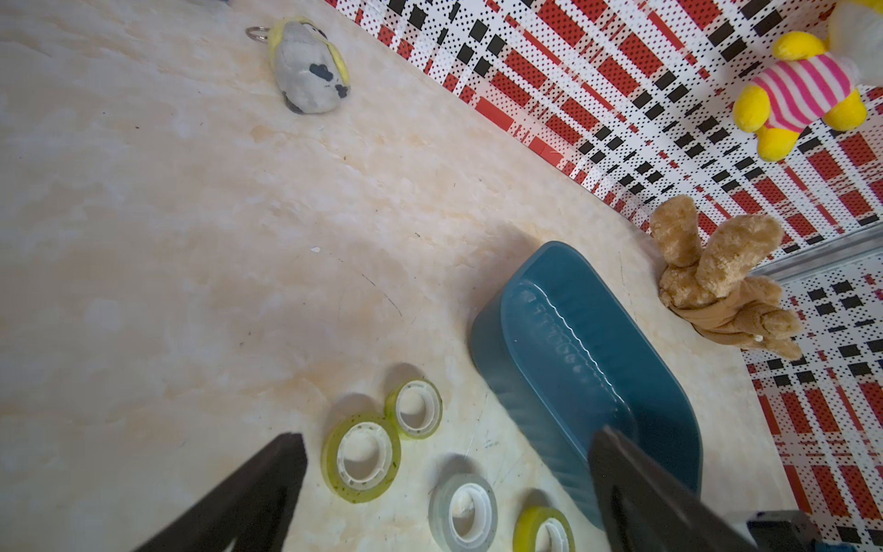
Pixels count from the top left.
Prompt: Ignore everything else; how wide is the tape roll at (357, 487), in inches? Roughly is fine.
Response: Around 2 in, I'd say.

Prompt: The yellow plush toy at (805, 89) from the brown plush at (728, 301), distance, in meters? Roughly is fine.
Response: About 0.27 m.

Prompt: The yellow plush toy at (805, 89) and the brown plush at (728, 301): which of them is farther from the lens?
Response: Looks like the brown plush.

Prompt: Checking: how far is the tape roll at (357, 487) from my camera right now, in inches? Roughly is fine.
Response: Estimated at 7 in.

